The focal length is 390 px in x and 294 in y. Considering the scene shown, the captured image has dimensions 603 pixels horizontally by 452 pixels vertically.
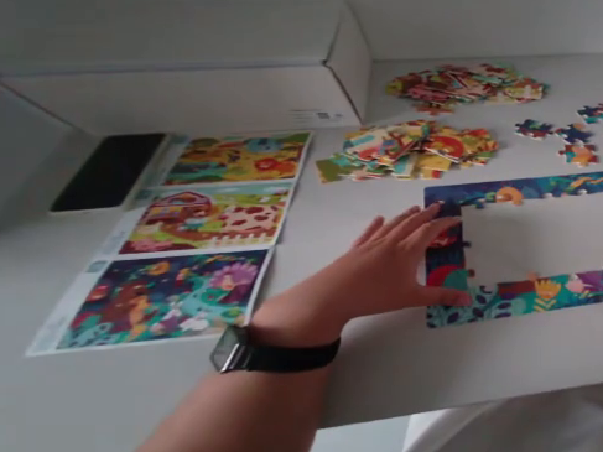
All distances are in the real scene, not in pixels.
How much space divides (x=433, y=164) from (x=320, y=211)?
0.158 metres

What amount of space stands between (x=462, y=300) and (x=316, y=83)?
644 mm

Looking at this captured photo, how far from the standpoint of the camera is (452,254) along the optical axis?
1.449 ft

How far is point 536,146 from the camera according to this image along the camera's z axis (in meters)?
0.490

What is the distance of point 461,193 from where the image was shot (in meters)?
0.489

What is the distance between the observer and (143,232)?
64.2 cm

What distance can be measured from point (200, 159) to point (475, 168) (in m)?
0.369

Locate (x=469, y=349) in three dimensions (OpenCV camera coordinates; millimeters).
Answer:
(138, 161, 369)

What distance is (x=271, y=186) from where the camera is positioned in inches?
23.97

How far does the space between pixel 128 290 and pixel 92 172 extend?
11.60 inches

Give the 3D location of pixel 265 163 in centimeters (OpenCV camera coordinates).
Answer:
(-4.4, -11.1, 64.0)

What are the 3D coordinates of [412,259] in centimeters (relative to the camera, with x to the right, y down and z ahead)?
(9.1, 4.5, 39.6)

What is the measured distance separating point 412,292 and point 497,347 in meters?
0.108

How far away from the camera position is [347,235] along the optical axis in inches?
20.26

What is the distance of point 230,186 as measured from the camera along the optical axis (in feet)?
2.079

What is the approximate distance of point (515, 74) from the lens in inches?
23.34

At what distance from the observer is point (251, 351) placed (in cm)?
36.5
